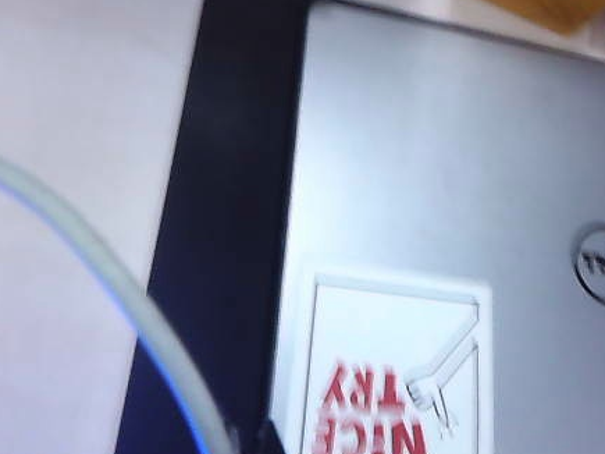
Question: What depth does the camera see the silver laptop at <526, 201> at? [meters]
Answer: 0.311 meters.

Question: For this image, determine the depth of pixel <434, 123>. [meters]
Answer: 0.311 meters.

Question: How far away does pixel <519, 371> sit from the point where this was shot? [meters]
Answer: 0.287 meters.

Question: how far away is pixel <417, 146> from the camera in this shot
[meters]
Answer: 0.306 meters.

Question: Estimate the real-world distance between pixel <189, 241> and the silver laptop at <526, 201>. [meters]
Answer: 0.164 meters.

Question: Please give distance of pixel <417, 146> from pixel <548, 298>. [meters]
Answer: 0.094 meters.

